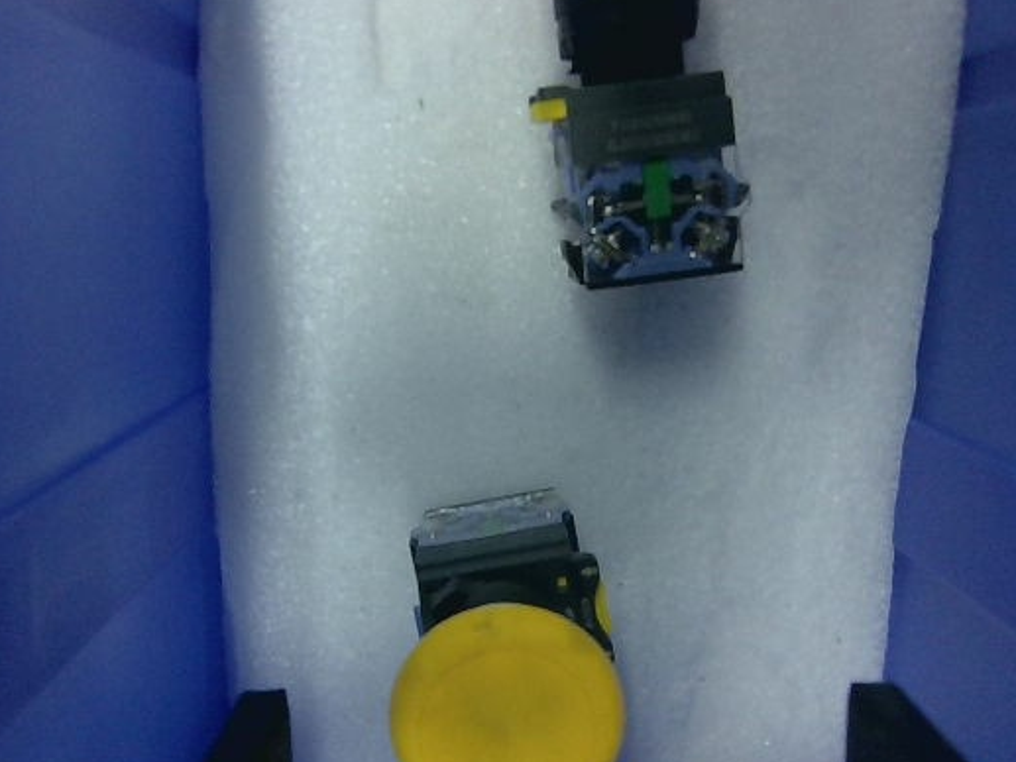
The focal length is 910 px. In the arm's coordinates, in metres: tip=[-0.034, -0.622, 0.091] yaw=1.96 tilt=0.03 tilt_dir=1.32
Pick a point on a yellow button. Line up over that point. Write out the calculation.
Yellow button: at (506, 727)
Going straight down, the gripper lands at: (561, 711)
Offset right in the image: about -0.010 m
Offset up in the image: about 0.004 m
Image right, in the arm's axes = (cos(yaw), sin(yaw)) = (cos(1.96), sin(1.96)) = (-0.379, 0.925)
Image up, in the arm's axes = (-sin(yaw), cos(yaw)) = (-0.925, -0.379)
Move = offset right * image right + offset up * image up = -0.010 * (-0.379, 0.925) + 0.004 * (-0.925, -0.379) = (0.000, -0.011) m
New position = tip + move = (-0.034, -0.622) + (0.000, -0.011) = (-0.034, -0.633) m
Length of the move = sqrt(0.000^2 + (-0.011)^2) = 0.011 m
Already lined up (within 0.02 m)? 0.011 < 0.02, so yes
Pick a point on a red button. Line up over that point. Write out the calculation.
Red button: at (643, 165)
Going straight down, the gripper lands at: (561, 711)
Offset right in the image: about 0.020 m
Offset up in the image: about 0.097 m
Image right, in the arm's axes = (cos(yaw), sin(yaw)) = (cos(1.96), sin(1.96)) = (-0.379, 0.925)
Image up, in the arm's axes = (-sin(yaw), cos(yaw)) = (-0.925, -0.379)
Move = offset right * image right + offset up * image up = 0.020 * (-0.379, 0.925) + 0.097 * (-0.925, -0.379) = (-0.097, -0.018) m
New position = tip + move = (-0.034, -0.622) + (-0.097, -0.018) = (-0.131, -0.640) m
Length of the move = sqrt((-0.097)^2 + (-0.018)^2) = 0.099 m
Already lined up (within 0.02 m)? 0.099 >= 0.02, so no
